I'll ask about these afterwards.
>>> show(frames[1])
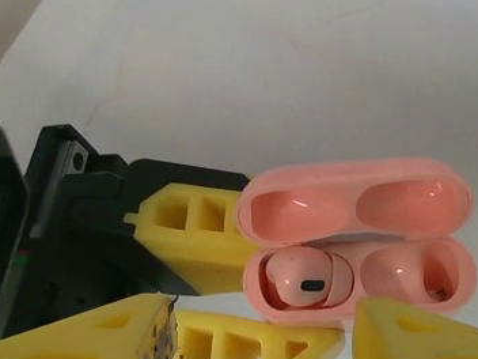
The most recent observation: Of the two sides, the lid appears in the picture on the right.
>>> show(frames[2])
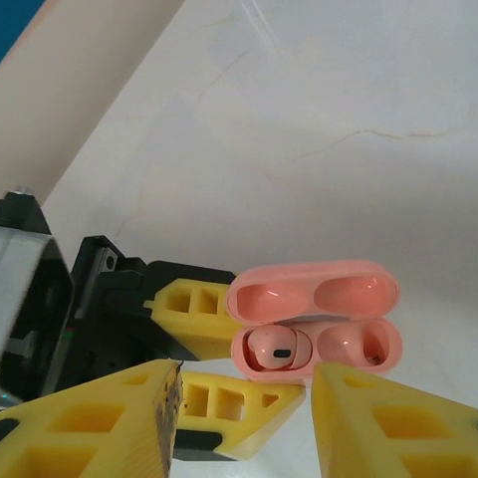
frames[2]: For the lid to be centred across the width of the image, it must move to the left.
